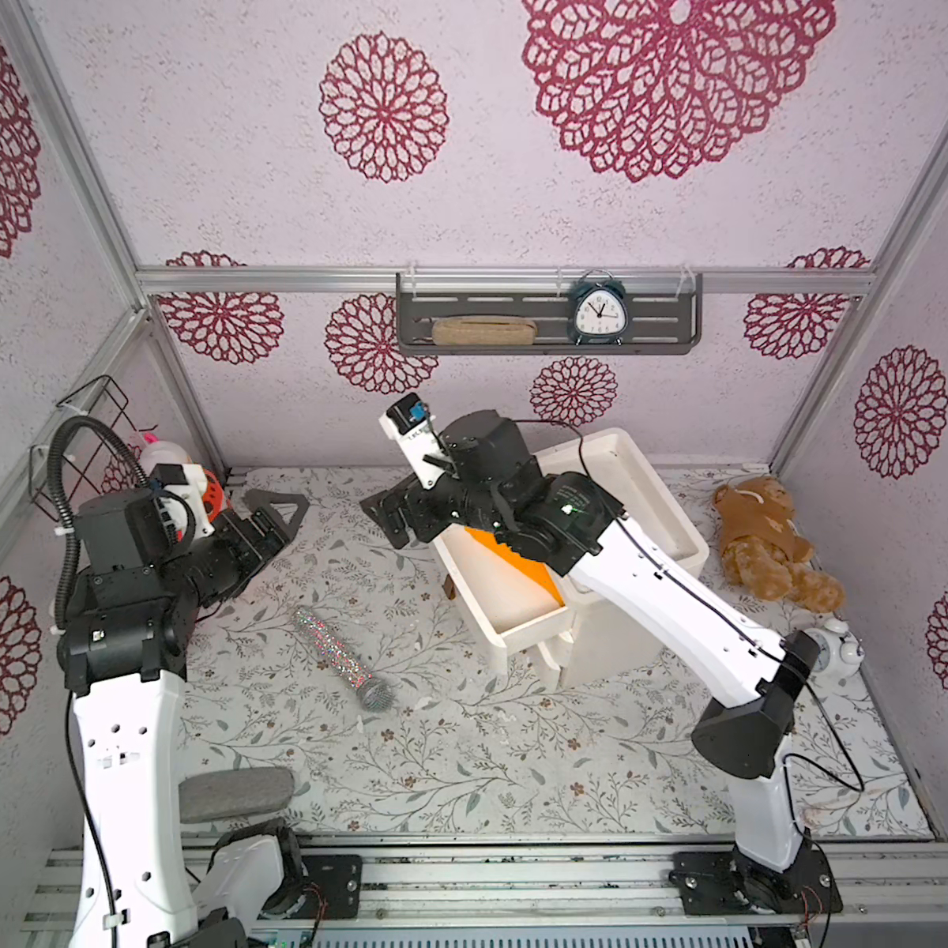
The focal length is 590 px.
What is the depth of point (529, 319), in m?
0.919
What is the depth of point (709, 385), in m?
1.137
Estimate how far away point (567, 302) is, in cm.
95.9
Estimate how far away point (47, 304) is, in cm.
77.5
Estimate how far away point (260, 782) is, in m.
0.815
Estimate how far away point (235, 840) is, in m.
0.648
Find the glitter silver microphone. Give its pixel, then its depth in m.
(377, 696), 0.875 m
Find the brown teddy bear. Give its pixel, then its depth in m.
(763, 554), 0.976 m
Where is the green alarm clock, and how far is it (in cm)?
(600, 306), 91.6 cm
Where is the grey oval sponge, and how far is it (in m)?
(233, 792), 0.791 m
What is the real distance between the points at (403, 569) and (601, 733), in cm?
44.4
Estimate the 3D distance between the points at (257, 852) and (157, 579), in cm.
32.2
